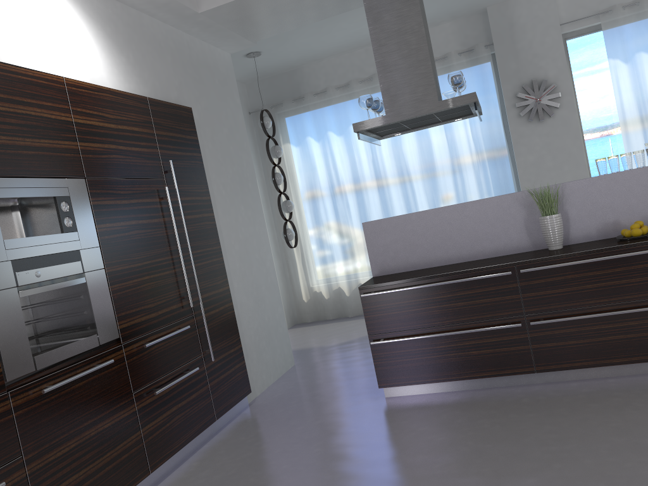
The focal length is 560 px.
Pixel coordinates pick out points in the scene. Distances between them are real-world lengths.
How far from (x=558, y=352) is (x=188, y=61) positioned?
3.69 meters

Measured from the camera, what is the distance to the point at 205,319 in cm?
422

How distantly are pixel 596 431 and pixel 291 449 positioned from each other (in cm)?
177

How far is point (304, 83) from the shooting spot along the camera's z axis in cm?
769

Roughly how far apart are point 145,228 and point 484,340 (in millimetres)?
2413

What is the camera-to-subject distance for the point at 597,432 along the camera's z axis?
2.95 m

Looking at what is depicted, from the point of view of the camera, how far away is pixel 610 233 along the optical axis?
397 cm

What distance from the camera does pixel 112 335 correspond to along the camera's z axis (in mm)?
3261

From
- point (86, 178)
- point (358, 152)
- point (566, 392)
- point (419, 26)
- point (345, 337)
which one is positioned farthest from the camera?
point (358, 152)

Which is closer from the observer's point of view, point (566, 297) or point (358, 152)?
point (566, 297)

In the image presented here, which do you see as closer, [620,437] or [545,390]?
[620,437]

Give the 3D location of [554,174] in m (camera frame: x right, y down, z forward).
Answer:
(2.74, -0.82, 6.69)

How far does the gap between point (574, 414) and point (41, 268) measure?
3.03 m

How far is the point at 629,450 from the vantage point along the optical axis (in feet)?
8.87

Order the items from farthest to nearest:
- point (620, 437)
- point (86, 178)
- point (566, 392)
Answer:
1. point (566, 392)
2. point (86, 178)
3. point (620, 437)

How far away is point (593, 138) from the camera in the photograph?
267 inches

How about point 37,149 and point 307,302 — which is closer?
point 37,149

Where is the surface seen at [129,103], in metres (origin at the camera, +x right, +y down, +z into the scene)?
(-1.32, -0.95, 3.81)

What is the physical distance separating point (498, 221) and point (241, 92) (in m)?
4.75

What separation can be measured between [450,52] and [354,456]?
17.5 ft

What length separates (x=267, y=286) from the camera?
546 cm

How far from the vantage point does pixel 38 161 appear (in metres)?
2.97

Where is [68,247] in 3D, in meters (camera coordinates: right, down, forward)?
(-1.39, 0.03, 3.06)
